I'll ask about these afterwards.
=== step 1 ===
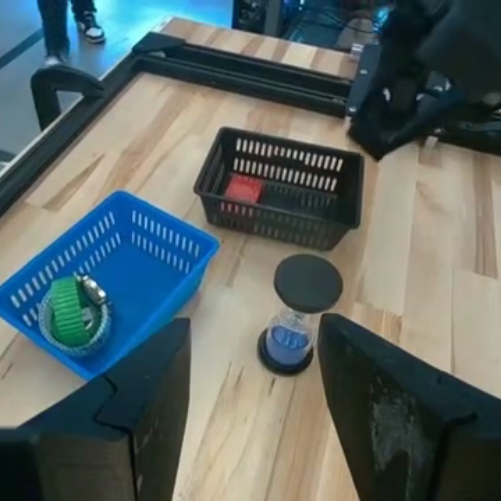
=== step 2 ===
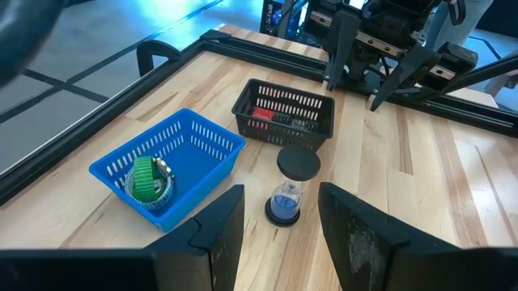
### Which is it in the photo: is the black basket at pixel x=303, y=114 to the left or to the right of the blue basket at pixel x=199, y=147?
right

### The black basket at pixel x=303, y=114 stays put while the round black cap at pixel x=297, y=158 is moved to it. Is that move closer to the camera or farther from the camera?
farther

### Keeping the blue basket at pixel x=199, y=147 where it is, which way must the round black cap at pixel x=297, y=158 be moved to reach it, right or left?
left

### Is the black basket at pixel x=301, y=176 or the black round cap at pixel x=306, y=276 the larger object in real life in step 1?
the black basket

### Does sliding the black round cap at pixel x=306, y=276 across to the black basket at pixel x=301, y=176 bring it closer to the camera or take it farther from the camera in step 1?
farther

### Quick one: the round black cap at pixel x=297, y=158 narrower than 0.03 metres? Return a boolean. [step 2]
false

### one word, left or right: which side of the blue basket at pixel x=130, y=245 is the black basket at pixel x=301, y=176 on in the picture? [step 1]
right

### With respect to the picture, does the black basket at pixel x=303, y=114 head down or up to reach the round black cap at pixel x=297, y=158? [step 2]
down

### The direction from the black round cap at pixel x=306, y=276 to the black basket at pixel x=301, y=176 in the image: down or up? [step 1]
up

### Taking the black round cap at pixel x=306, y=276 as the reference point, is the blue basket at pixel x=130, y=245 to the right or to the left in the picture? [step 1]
left

